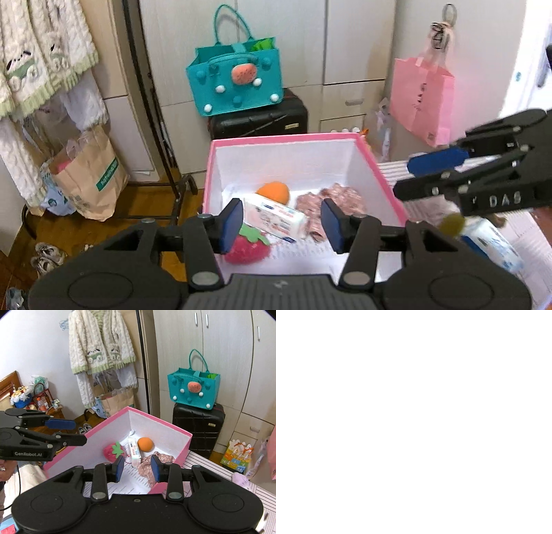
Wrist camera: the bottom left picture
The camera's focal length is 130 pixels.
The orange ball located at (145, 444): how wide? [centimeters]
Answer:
4.9 cm.
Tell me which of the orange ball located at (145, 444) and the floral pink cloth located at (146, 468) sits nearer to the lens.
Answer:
The floral pink cloth.
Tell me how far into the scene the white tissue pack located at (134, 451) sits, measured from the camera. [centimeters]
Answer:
32.8 cm.
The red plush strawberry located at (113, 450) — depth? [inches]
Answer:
13.5 in.
